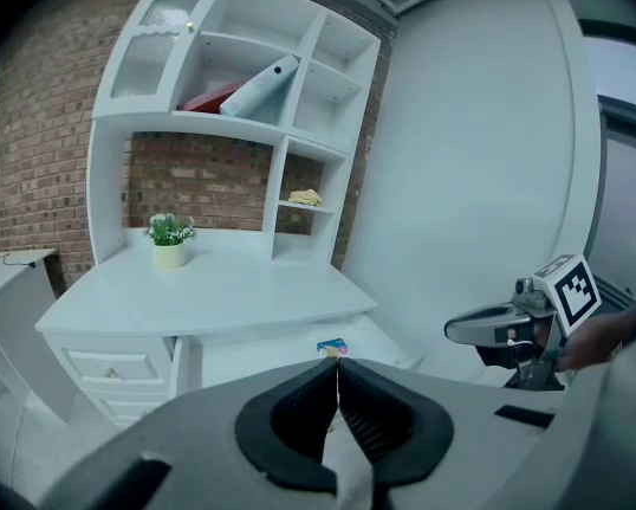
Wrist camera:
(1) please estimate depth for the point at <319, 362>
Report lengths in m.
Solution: About 0.09 m.
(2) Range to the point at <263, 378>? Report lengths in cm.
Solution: About 8 cm.
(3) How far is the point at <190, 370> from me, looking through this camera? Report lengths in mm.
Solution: About 343 mm.
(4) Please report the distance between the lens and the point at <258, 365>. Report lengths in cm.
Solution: About 42 cm.
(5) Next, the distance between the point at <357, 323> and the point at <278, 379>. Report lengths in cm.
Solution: About 59 cm.
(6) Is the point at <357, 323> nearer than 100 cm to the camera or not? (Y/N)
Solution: Y.
